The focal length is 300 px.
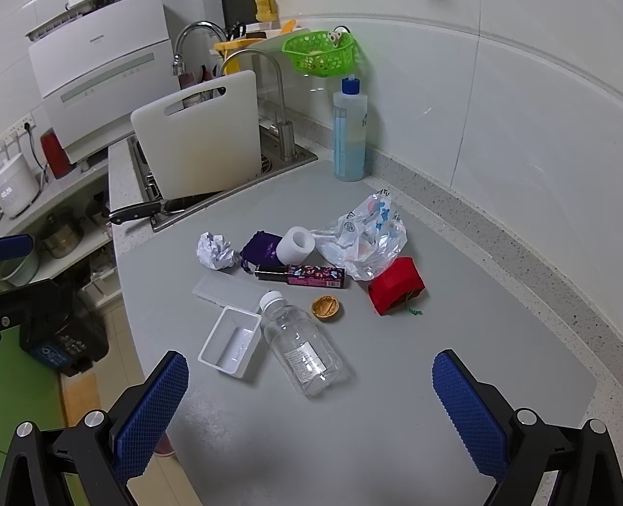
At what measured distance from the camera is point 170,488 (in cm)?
77.4

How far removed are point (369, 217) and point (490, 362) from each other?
0.846ft

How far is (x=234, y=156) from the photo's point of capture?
598 millimetres

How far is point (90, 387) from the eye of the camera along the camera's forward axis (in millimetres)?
1060

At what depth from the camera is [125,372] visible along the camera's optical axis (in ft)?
3.720

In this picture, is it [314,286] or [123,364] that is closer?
[314,286]

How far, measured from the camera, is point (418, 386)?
0.305 metres

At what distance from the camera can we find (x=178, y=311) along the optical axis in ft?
1.298

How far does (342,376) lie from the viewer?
0.321 m

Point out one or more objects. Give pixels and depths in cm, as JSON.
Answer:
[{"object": "white tray", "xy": [232, 342], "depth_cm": 35.9}, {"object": "red pouch", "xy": [395, 286], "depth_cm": 35.4}, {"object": "sink", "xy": [289, 159], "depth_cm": 67.8}]

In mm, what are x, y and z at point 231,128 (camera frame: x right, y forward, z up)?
(-160, 543, 252)

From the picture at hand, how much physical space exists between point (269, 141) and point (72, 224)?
116.5 centimetres

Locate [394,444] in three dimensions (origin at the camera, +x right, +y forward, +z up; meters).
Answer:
(0.090, 0.259, -0.204)

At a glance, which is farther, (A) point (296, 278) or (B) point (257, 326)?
(A) point (296, 278)

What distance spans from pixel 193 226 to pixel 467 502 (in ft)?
1.978

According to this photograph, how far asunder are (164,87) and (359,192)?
0.951m

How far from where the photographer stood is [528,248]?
14.30 inches

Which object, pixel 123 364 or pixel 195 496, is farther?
pixel 123 364
